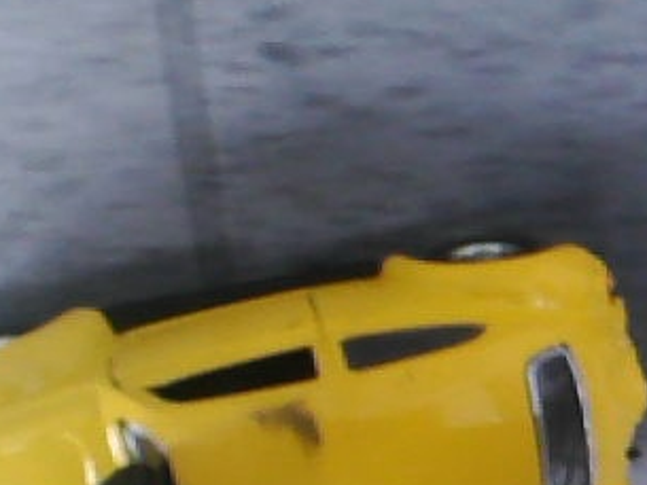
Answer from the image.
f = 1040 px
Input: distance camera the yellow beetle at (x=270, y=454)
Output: 4.4 inches
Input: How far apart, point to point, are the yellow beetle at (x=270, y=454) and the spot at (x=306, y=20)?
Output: 2.6 inches
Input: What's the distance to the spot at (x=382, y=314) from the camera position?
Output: 4.8 inches
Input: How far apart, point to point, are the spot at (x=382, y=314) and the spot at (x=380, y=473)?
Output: 0.7 inches
